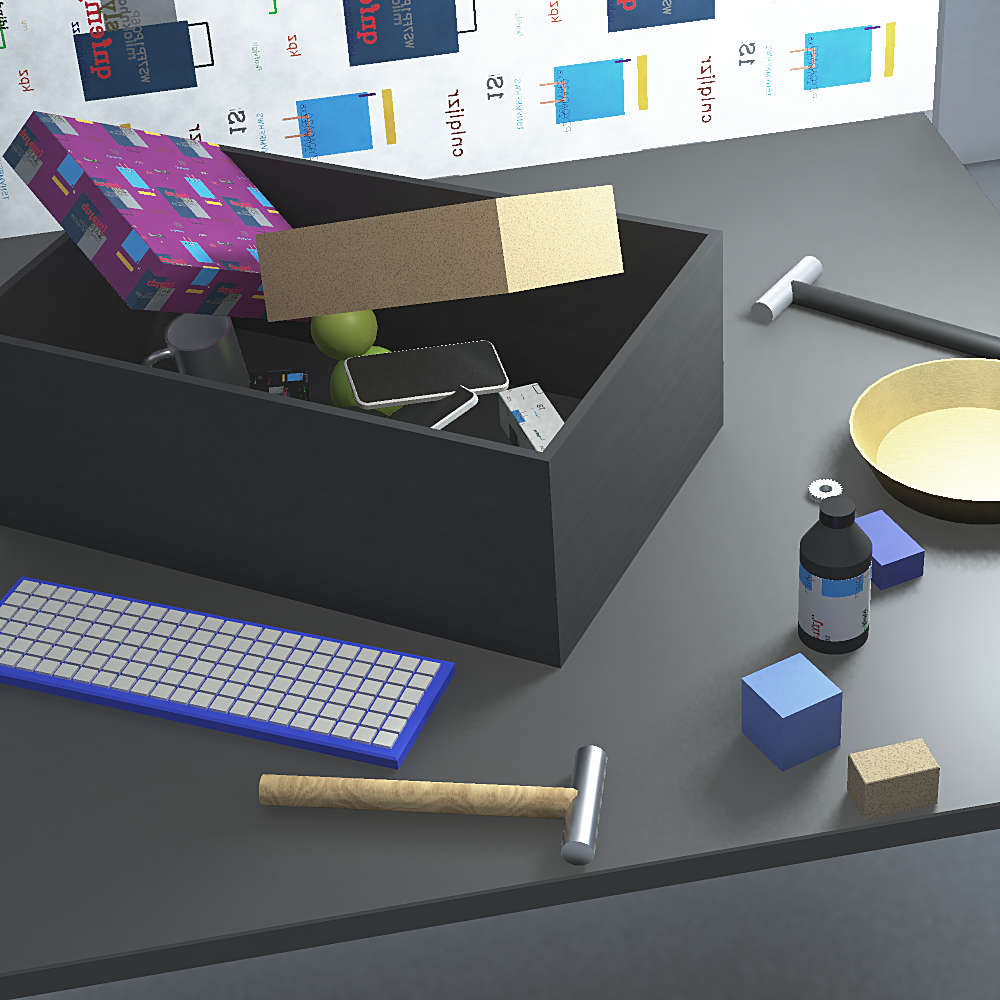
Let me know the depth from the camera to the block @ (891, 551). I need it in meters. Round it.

Somewhere near 2.0 m.

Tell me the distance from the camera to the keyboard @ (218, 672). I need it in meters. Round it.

Estimated at 2.0 m.

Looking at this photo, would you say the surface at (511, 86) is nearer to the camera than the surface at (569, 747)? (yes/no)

no

